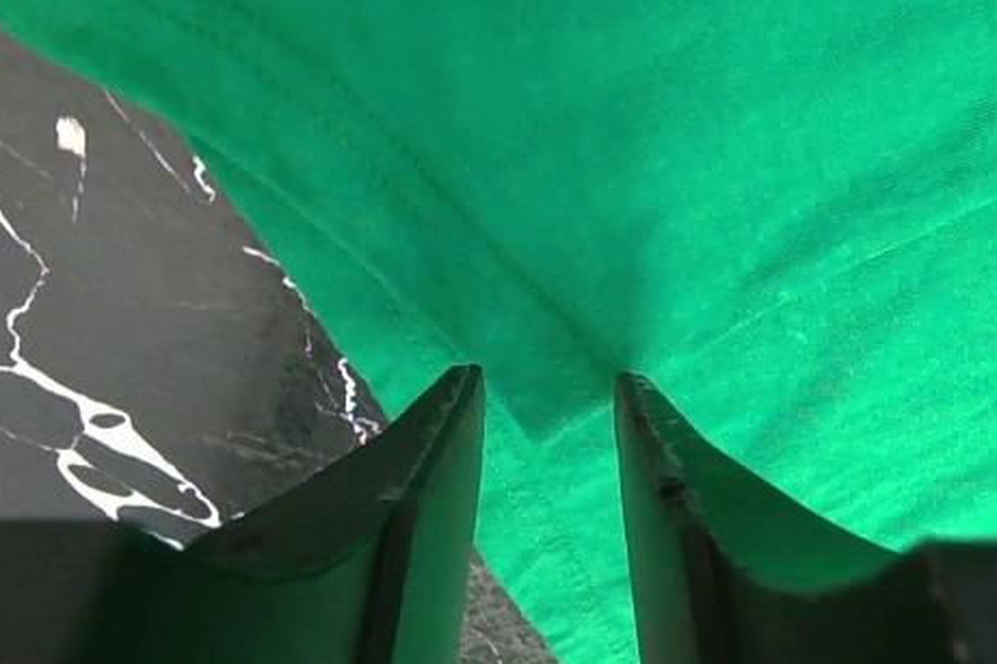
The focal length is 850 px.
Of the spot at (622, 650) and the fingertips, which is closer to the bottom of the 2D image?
the spot at (622, 650)
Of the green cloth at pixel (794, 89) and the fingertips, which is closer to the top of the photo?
the green cloth at pixel (794, 89)
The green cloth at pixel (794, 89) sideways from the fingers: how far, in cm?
right by 3.9
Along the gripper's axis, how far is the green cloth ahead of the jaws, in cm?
2.8
